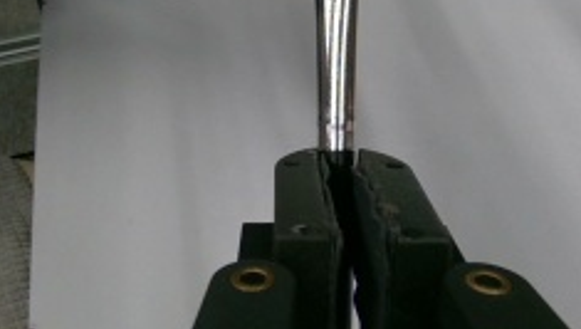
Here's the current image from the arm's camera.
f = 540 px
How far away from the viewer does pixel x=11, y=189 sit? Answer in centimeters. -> around 34.1 centimeters
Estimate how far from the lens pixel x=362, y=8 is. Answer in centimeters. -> around 30.0 centimeters
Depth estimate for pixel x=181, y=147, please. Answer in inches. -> around 10.3 inches
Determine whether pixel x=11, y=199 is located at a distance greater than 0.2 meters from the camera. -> yes
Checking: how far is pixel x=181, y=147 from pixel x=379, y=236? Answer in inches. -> around 7.6 inches
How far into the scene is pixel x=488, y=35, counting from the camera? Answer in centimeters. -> around 28.2 centimeters
